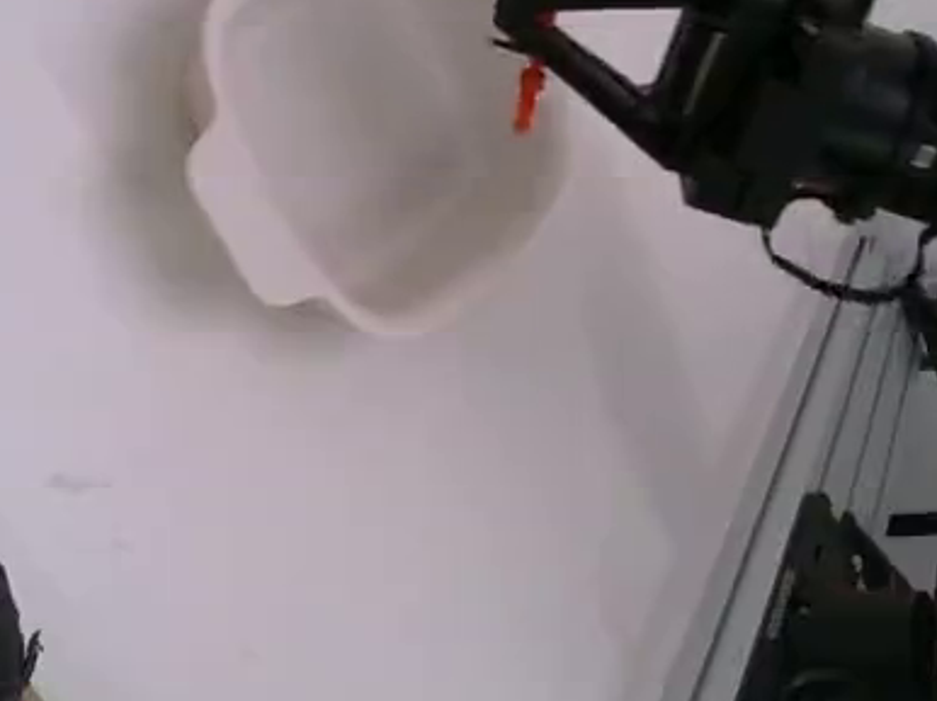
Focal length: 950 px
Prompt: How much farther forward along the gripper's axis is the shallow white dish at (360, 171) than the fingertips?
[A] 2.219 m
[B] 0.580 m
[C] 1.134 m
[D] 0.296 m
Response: D

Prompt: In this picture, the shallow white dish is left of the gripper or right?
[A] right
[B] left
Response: B

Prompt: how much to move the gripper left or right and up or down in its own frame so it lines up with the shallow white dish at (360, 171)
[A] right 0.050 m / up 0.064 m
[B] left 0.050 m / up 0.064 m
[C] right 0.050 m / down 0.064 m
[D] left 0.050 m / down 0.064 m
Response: D

